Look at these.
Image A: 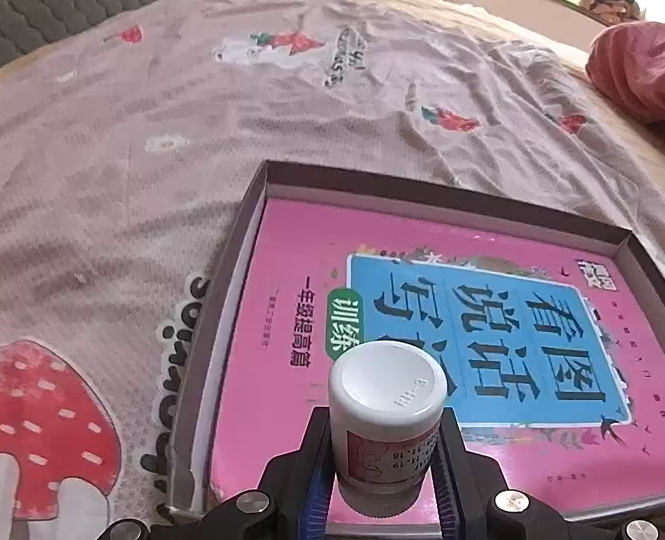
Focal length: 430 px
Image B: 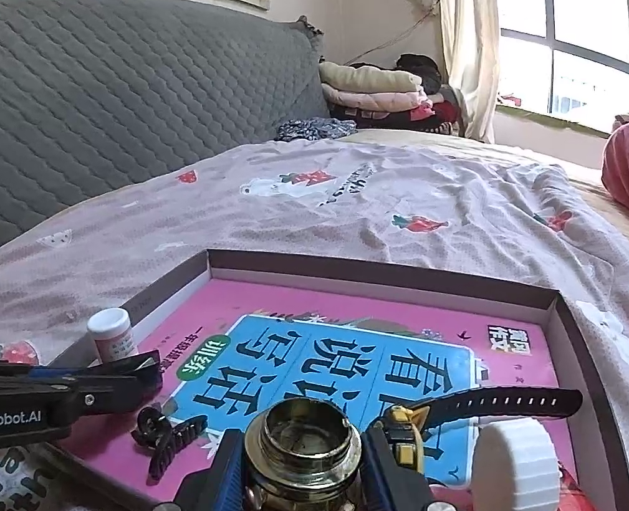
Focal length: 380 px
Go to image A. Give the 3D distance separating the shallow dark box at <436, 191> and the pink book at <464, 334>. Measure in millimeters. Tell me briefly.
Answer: About 112mm apart.
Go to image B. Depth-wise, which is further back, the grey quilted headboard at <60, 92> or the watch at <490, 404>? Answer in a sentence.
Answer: The more distant is the grey quilted headboard.
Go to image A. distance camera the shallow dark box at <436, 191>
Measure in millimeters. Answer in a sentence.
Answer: The camera is 294mm from the shallow dark box at <436, 191>.
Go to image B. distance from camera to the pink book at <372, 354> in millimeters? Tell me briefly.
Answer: Close to 234mm.
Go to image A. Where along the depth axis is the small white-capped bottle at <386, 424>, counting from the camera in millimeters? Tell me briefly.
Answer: About 85mm from the camera.
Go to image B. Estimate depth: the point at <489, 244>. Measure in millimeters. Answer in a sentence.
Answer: The point at <489, 244> sits about 426mm away.
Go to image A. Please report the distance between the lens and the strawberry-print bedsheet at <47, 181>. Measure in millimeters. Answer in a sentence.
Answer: It's about 269mm away.
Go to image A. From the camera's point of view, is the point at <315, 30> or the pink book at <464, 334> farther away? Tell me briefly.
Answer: The point at <315, 30>.
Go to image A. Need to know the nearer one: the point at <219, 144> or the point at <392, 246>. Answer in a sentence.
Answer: It looks like the point at <392, 246> is nearer.
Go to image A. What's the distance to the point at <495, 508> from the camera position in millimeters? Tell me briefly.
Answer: Looks like 69mm.
